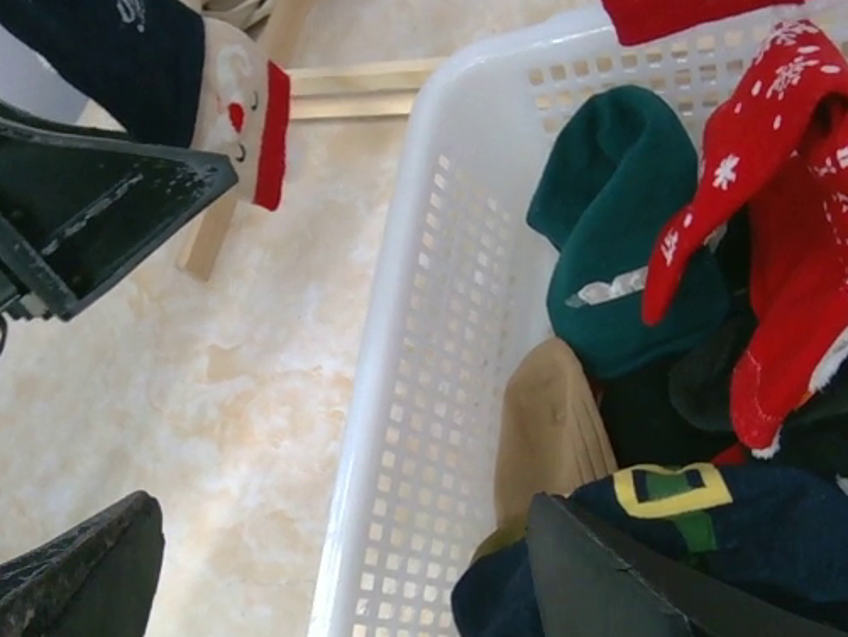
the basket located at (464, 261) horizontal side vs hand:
right
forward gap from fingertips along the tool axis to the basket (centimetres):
20.5
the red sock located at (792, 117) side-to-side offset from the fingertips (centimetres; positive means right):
12.6
